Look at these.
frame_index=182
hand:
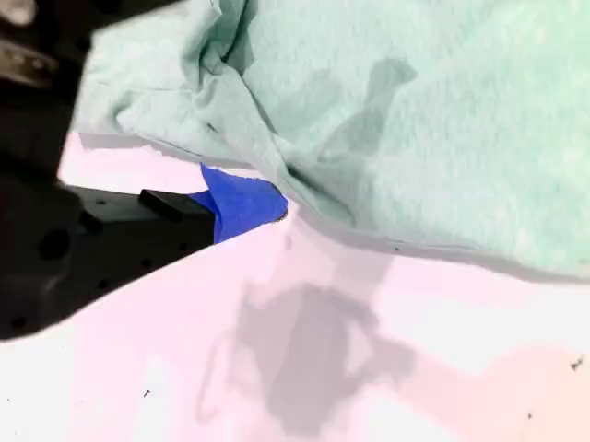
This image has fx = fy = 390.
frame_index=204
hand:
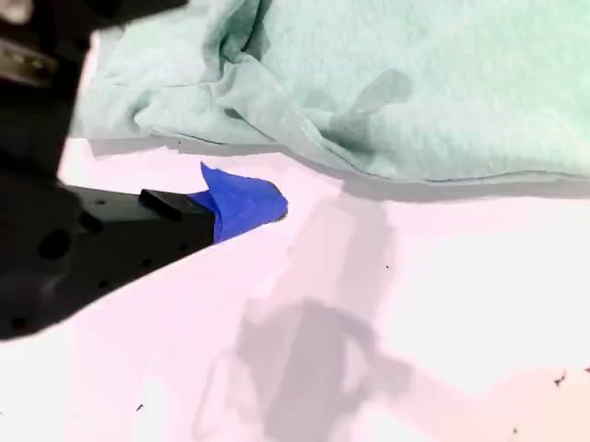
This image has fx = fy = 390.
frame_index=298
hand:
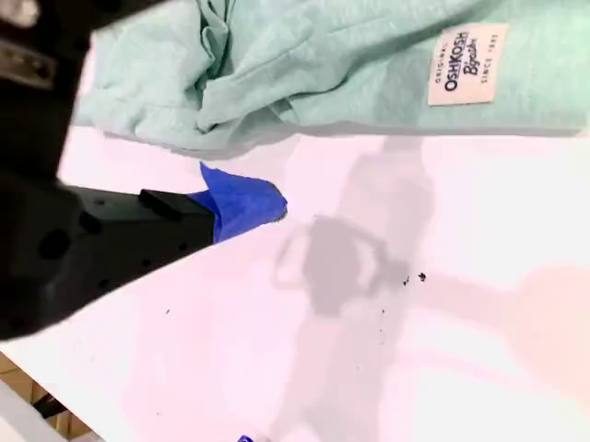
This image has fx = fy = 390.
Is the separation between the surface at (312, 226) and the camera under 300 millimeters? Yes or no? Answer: yes
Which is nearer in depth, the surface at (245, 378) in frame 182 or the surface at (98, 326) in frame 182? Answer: the surface at (245, 378) in frame 182
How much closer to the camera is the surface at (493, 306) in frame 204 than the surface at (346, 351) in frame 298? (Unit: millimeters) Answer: 77 millimeters
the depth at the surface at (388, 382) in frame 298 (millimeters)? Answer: ~187 millimeters
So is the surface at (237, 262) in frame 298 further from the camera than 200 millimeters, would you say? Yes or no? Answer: yes
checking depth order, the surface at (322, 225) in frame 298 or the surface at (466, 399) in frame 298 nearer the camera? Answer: the surface at (466, 399) in frame 298
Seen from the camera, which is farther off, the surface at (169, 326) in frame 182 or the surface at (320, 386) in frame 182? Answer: the surface at (169, 326) in frame 182
